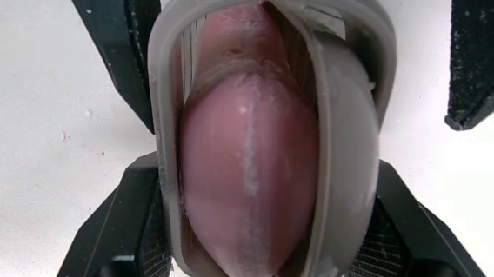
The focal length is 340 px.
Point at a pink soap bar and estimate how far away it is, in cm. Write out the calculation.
Position in the image: (249, 130)
Endpoints: (180, 144), (317, 144)
Size in pixels = 317 - 180 = 137 px
Real size ~ 2.4 cm
Depth = focal length * real size / size in pixels = 340 * 2.4 / 137 = 6.0 cm
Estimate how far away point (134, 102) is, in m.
0.066
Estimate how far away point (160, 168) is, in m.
0.066
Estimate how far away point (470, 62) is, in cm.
7.3
